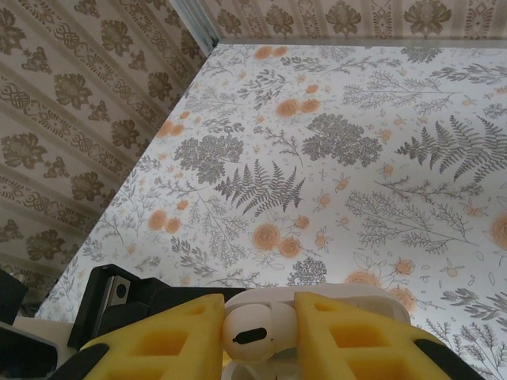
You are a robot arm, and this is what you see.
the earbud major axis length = 0.020m.
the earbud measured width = 0.014m.
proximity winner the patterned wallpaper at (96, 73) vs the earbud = The earbud.
